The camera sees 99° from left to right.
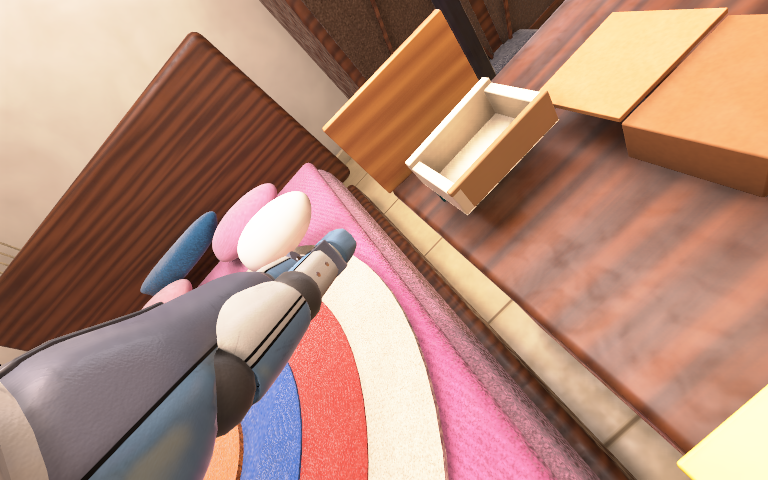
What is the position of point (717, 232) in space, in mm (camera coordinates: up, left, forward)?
(6, -271, 267)

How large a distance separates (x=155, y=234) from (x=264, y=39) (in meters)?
1.265

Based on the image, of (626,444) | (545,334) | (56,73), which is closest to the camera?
(626,444)

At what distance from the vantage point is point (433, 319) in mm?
754

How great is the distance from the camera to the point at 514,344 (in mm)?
1080

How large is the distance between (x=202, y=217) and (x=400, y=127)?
1.346 meters

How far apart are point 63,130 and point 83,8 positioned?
0.621 m

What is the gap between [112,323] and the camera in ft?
0.232

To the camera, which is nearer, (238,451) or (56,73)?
(238,451)

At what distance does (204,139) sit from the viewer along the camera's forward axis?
1.518 m

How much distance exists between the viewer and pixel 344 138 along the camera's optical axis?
0.487 m

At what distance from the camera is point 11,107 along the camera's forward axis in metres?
1.636

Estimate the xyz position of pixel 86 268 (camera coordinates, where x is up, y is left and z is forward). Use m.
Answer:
(-0.138, 1.437, 1.582)

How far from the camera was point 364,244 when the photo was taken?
100.0cm

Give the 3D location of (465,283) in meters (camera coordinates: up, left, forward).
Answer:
(-0.174, -0.326, 1.308)

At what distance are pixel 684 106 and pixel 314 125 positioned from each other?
88.40 inches

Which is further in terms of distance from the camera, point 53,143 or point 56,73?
point 53,143

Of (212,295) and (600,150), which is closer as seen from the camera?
(212,295)

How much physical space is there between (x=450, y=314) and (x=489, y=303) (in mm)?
393

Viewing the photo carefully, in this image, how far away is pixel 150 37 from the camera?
171.8 cm

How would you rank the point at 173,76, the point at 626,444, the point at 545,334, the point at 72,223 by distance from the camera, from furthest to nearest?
the point at 72,223, the point at 173,76, the point at 545,334, the point at 626,444

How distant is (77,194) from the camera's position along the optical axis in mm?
1423

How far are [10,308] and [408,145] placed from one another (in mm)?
2105
